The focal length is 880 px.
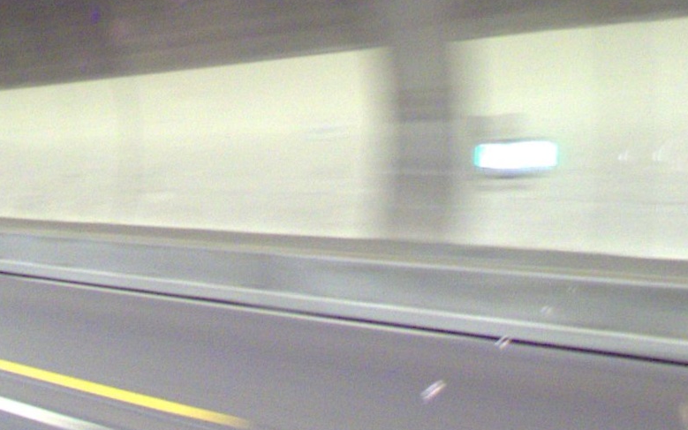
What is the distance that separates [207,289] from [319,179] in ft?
19.8

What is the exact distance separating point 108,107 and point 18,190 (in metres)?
3.71

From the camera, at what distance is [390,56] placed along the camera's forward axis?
45.1ft

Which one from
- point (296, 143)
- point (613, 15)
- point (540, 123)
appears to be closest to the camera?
point (613, 15)

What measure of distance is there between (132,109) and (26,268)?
284 inches

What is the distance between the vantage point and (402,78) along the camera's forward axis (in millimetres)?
13779

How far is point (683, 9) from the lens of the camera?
37.0 ft

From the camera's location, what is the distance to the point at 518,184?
1291 centimetres

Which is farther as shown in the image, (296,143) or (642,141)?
(296,143)

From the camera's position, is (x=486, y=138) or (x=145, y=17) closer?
(x=486, y=138)

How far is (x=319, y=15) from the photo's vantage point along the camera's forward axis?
14115 millimetres

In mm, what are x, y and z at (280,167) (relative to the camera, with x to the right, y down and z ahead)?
(-1124, -817, 15355)

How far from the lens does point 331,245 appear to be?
14482 mm

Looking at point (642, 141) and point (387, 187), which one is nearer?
point (642, 141)

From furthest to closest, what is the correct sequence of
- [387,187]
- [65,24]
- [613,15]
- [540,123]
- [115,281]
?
[65,24] → [387,187] → [540,123] → [613,15] → [115,281]

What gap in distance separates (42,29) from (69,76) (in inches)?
43.5

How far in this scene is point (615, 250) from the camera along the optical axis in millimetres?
11965

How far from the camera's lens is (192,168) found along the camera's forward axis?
1662 centimetres

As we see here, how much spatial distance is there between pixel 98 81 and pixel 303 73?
210 inches

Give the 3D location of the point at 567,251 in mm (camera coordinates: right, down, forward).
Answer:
(2944, 451, 12304)

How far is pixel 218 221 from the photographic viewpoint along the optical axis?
630 inches

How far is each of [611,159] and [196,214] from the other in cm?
761

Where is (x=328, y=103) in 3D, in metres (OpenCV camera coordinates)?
(-0.28, -1.80, 14.66)
